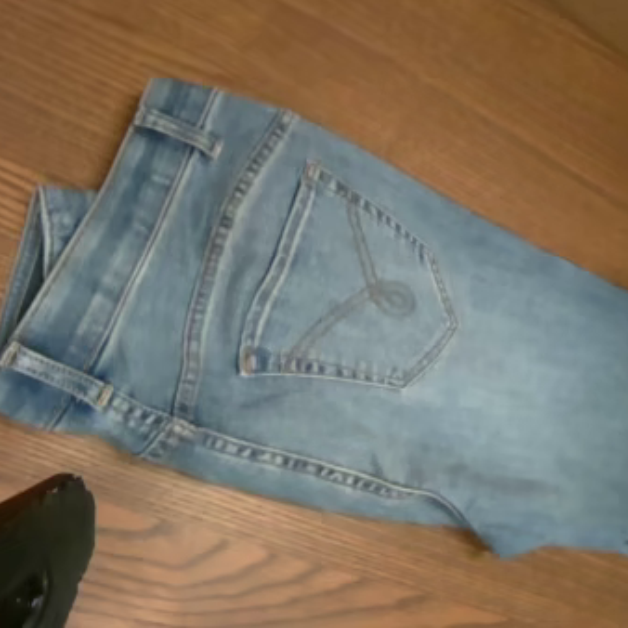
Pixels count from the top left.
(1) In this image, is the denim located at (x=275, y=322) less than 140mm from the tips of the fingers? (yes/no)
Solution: No
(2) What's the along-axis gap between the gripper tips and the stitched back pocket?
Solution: 298mm in the pointing direction.
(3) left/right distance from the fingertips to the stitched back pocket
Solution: Looks like 23mm to the left.
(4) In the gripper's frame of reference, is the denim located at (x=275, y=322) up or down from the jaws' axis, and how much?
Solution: It's 117mm down in the gripper's frame.
